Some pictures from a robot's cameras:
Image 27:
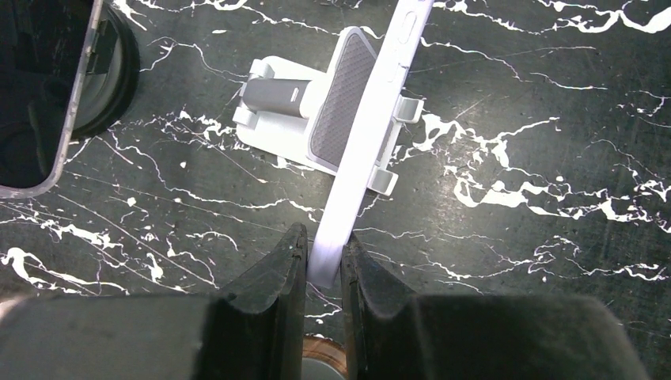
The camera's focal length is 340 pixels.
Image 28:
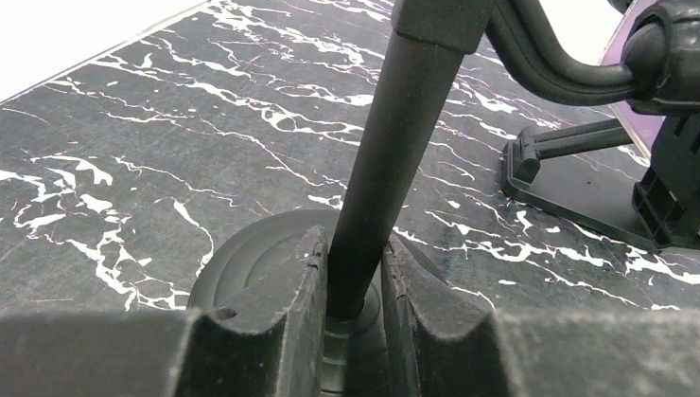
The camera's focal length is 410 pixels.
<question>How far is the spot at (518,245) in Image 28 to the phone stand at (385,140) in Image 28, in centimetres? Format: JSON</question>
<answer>{"estimate_cm": 17.9}</answer>
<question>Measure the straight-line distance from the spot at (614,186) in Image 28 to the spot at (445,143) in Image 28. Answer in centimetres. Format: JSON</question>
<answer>{"estimate_cm": 13.5}</answer>
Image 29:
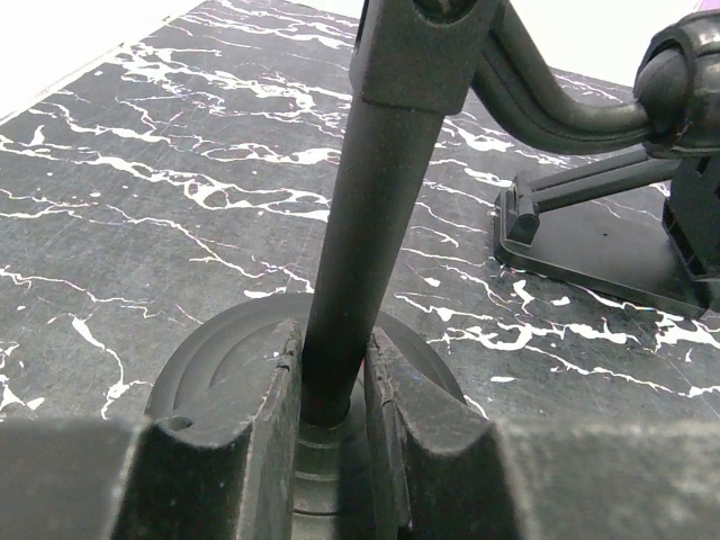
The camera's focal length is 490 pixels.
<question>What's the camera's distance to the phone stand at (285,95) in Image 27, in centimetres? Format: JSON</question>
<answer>{"estimate_cm": 18.7}</answer>
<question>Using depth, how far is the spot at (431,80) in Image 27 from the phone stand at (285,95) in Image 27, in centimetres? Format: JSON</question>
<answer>{"estimate_cm": 11.7}</answer>
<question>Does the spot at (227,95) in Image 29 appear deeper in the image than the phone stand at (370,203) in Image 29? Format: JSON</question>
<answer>{"estimate": true}</answer>
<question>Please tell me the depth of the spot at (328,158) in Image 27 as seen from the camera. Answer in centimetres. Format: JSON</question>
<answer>{"estimate_cm": 17.5}</answer>
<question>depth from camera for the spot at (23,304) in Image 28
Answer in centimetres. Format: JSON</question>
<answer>{"estimate_cm": 15.1}</answer>
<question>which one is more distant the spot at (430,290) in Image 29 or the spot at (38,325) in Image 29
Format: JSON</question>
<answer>{"estimate": "spot at (430,290) in Image 29"}</answer>
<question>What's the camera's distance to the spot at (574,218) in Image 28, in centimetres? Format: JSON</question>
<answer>{"estimate_cm": 27.0}</answer>
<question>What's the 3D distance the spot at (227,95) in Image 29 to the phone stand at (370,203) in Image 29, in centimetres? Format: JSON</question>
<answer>{"estimate_cm": 30.4}</answer>
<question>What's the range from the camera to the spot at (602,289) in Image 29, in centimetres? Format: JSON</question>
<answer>{"estimate_cm": 26.3}</answer>
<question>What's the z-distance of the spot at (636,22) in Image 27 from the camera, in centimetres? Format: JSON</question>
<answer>{"estimate_cm": 23.9}</answer>
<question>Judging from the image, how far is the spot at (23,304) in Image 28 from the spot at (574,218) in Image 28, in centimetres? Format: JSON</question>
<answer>{"estimate_cm": 29.6}</answer>
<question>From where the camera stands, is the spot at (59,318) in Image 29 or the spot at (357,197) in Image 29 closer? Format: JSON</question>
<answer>{"estimate": "spot at (357,197) in Image 29"}</answer>
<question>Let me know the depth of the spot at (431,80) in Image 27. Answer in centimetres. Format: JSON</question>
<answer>{"estimate_cm": 24.6}</answer>
